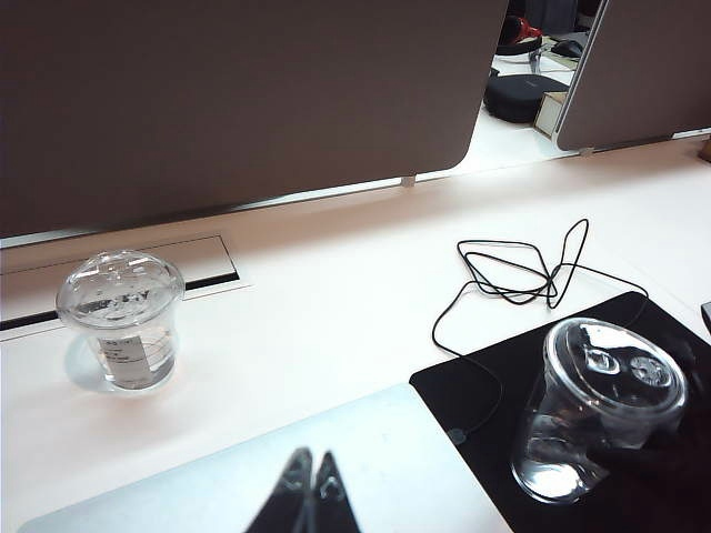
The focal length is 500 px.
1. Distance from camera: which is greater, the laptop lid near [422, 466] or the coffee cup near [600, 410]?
The laptop lid
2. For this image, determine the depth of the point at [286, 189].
71.4cm
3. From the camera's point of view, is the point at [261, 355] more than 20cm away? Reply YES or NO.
YES
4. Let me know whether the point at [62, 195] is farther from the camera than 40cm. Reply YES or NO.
YES
